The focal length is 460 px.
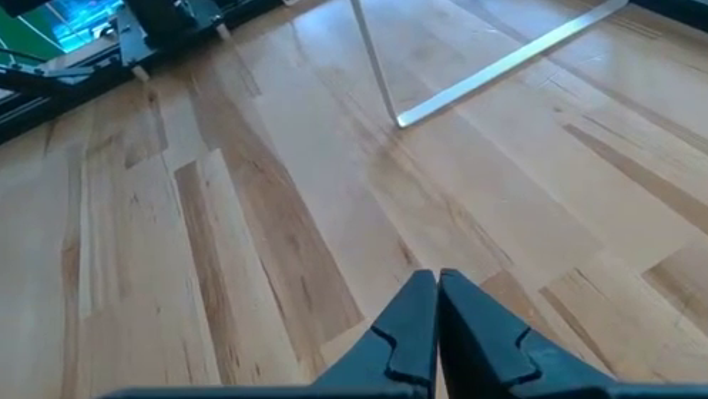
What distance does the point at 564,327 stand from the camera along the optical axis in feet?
0.72

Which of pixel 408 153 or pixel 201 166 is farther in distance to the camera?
pixel 201 166

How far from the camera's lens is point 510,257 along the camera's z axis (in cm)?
25.6

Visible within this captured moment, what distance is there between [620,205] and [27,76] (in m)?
0.59

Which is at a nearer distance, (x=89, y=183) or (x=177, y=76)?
(x=89, y=183)

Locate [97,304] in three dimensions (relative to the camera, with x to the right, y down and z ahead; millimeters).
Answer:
(-181, 75, 342)

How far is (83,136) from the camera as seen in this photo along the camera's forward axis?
52.0cm

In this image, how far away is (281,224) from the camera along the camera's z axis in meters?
0.33

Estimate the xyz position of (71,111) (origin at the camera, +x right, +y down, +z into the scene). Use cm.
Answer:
(-32.5, -10.1, 56.6)

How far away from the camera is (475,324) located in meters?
0.07

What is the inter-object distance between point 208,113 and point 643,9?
1.311 ft

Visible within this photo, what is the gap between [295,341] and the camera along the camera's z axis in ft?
0.88

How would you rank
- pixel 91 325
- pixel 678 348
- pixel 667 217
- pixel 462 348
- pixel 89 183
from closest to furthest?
pixel 462 348 < pixel 678 348 < pixel 667 217 < pixel 91 325 < pixel 89 183

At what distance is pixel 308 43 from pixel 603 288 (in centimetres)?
38.8

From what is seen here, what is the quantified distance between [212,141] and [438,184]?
22.4cm

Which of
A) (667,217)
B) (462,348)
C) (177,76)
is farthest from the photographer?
(177,76)

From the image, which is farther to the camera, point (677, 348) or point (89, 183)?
point (89, 183)

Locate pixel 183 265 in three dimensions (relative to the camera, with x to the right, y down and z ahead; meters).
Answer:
(-0.120, 0.047, 0.339)

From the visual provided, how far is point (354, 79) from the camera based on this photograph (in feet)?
1.40

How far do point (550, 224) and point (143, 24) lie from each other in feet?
1.67

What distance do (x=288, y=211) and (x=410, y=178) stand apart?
9.2 cm

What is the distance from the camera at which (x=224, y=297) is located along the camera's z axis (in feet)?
1.01

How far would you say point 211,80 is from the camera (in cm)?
51.1
